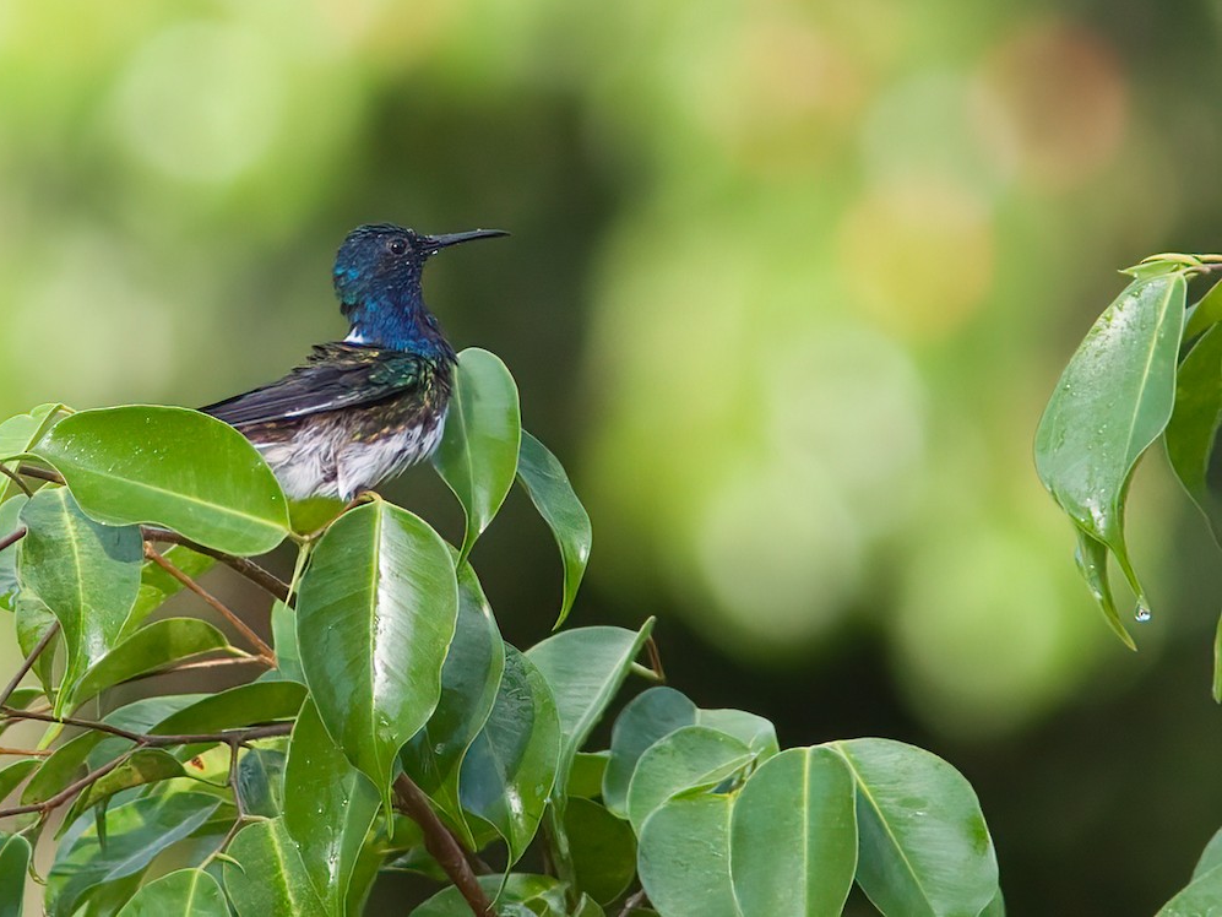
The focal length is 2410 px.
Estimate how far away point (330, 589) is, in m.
0.539
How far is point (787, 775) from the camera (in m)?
0.543
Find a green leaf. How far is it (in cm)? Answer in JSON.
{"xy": [1113, 408], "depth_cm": 54.9}
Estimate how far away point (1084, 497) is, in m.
0.544
